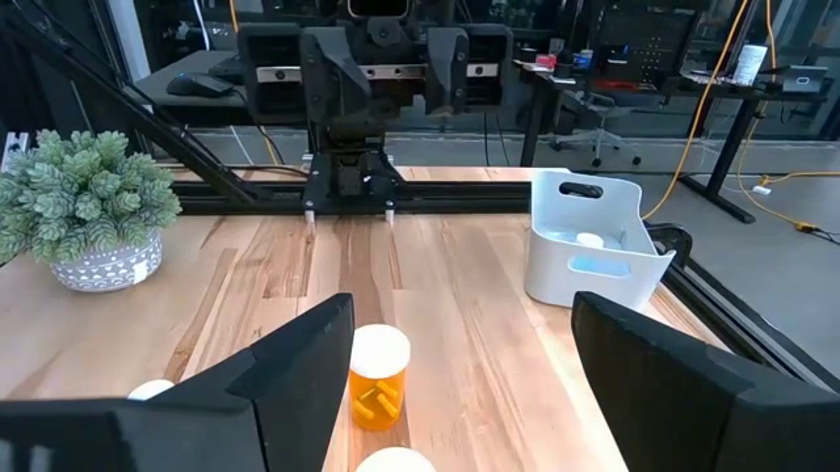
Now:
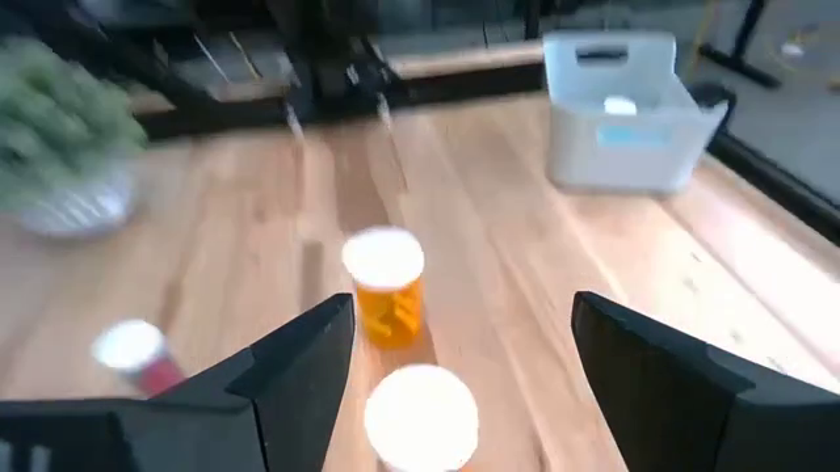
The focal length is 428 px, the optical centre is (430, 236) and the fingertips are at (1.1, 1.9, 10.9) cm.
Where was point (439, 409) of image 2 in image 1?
out of view
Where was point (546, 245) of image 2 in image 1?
[516, 351]
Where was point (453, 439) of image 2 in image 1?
out of view
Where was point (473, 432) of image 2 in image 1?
out of view
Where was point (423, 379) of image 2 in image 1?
[399, 460]
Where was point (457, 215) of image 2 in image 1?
[442, 314]
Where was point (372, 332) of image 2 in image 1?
[355, 412]
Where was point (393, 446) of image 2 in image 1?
out of view
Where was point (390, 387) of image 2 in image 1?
[369, 466]
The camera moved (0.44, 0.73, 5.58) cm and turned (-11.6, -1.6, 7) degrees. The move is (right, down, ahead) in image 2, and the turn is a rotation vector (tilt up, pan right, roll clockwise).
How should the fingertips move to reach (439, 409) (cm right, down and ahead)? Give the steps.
Match in image 1: out of view, so can't triangulate
Depth by eye: about 17.5 cm
Right of the camera = (x - centre x) * depth / focal length = (439 - 430) * 17.5 / 428 = 0.4 cm
Down from the camera = (y - centre y) * depth / focal length = (409 - 236) * 17.5 / 428 = 7.1 cm
Offset = (right, down, depth) - fingertips = (0.4, 7.1, 17.5) - (1.1, 1.9, 10.9) = (-0.7, 5.2, 6.6) cm
Between the fingers? no
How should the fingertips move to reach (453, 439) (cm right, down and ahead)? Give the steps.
Match in image 1: out of view, so can't triangulate
Depth by eye: about 16.6 cm
Right of the camera = (x - centre x) * depth / focal length = (453 - 430) * 16.6 / 428 = 0.9 cm
Down from the camera = (y - centre y) * depth / focal length = (439 - 236) * 16.6 / 428 = 7.9 cm
Offset = (right, down, depth) - fingertips = (0.9, 7.9, 16.6) - (1.1, 1.9, 10.9) = (-0.2, 6.0, 5.7) cm
Between the fingers? no
